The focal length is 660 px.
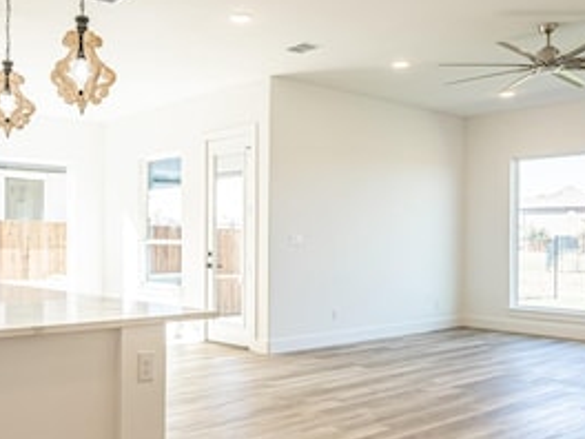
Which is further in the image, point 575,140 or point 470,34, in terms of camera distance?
point 575,140

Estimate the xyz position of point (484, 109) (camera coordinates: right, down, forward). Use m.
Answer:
(2.46, -1.42, 9.00)

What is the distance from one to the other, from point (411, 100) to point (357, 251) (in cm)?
200

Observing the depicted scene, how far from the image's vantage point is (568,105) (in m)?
8.50

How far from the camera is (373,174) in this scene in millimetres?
8042

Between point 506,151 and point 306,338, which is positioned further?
point 506,151

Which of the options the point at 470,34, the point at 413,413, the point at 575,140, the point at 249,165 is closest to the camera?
the point at 413,413

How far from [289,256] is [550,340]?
3.45 meters

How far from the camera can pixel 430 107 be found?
876 cm

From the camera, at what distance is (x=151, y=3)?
4.67 metres

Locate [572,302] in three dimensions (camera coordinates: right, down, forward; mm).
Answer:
(3418, 1037, 8533)

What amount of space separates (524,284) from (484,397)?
420 cm

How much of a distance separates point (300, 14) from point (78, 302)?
9.58ft

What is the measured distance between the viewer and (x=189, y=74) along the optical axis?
22.1 feet

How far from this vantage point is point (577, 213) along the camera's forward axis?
8.58 m

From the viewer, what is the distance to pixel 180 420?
14.1 feet

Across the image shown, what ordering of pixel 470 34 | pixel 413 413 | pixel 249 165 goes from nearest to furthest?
pixel 413 413 < pixel 470 34 < pixel 249 165

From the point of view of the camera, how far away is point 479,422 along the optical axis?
444 cm

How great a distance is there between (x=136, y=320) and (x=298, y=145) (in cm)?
480

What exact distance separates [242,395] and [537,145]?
5592 mm

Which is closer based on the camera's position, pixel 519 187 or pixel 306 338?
pixel 306 338

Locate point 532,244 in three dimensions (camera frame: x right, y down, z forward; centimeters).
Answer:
(307, 34, 892)

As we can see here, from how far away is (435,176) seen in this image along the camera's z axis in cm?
898
